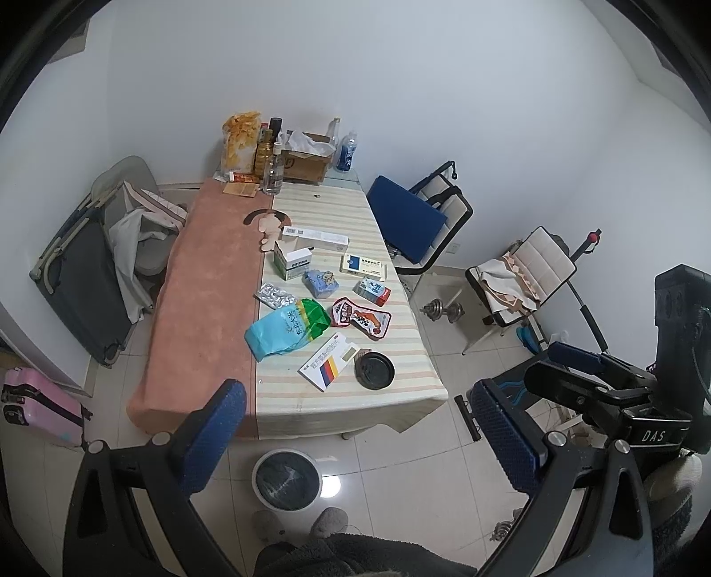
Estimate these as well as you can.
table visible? Yep.
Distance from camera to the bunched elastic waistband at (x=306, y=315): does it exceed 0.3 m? No bunched elastic waistband visible.
